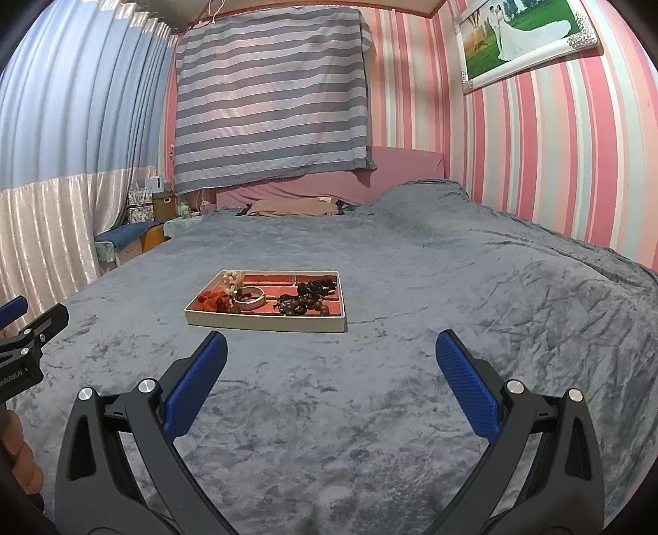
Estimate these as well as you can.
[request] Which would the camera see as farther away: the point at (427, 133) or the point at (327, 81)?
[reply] the point at (427, 133)
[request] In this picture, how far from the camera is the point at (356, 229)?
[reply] 4.4 feet
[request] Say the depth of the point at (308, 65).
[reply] 5.5 feet
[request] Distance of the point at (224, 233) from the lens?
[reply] 4.1 feet
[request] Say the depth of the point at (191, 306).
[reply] 1.6 feet
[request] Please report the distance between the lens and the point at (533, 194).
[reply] 3.3 feet
